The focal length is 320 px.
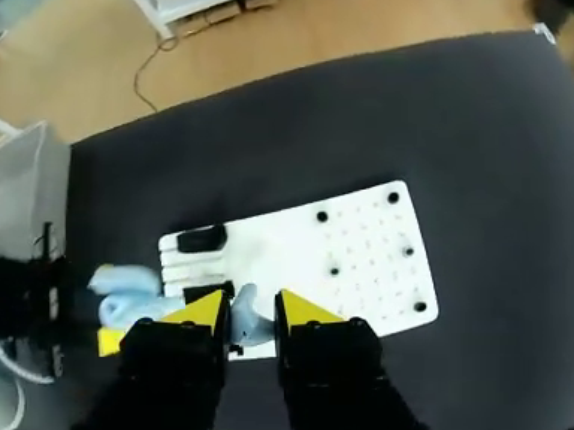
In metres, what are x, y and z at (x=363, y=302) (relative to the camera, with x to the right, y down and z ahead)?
(0.080, 0.092, 0.314)

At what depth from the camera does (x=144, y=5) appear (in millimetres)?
1200

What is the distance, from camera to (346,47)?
49.53 inches

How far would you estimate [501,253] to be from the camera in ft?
0.985

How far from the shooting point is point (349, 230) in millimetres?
334

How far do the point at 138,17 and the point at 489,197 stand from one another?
2180 millimetres

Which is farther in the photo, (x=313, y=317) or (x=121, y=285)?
(x=121, y=285)

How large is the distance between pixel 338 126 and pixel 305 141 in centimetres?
4.4

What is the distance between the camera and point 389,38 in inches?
48.24

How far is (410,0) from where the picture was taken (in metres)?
1.247

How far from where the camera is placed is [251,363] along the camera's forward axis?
0.324 metres

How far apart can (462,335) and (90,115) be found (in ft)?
6.226

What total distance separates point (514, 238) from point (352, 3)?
1.475 m

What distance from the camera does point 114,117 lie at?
1.438 m

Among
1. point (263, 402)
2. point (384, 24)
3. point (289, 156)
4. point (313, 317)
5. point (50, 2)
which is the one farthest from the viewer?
point (50, 2)

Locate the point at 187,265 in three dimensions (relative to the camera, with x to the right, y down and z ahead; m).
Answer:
(-0.115, 0.061, 0.357)

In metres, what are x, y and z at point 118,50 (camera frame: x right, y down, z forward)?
(-1.039, -1.010, 1.566)

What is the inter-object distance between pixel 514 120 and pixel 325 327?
40.4 cm

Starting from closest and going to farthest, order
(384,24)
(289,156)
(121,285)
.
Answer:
(121,285) → (289,156) → (384,24)

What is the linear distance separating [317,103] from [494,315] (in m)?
0.336

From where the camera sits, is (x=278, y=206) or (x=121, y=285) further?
(x=278, y=206)

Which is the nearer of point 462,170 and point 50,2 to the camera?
point 462,170

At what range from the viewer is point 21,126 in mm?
1651
